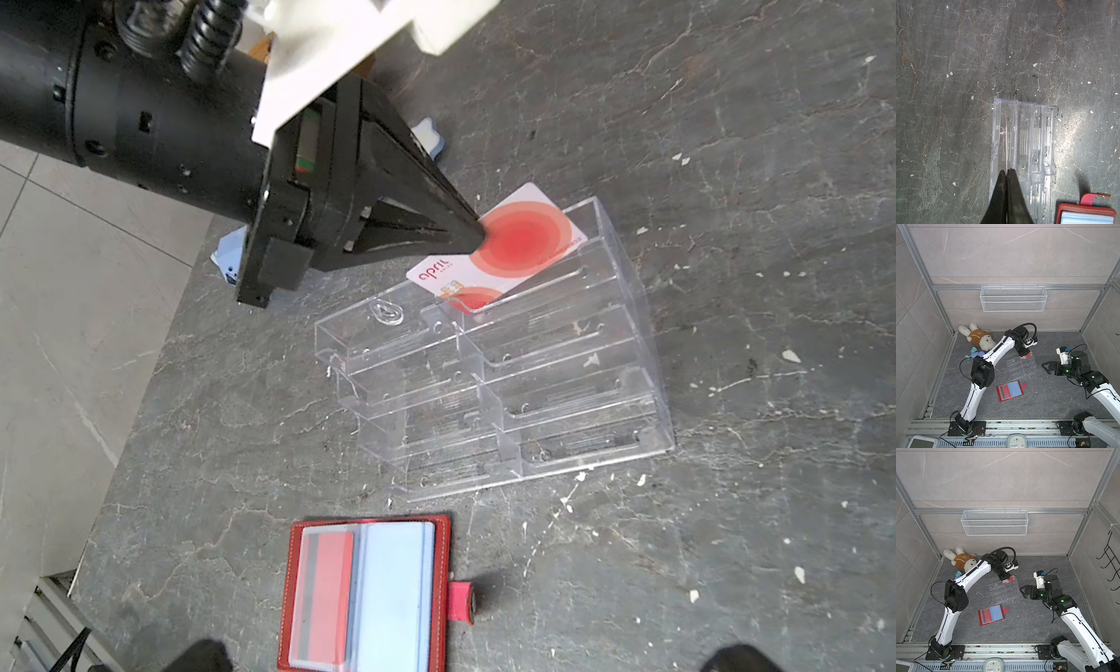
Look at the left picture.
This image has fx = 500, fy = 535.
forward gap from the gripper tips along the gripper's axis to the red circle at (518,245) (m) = 0.197
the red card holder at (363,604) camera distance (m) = 0.361
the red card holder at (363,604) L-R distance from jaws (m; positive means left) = 0.078
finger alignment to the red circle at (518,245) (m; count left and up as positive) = -0.025, 0.029
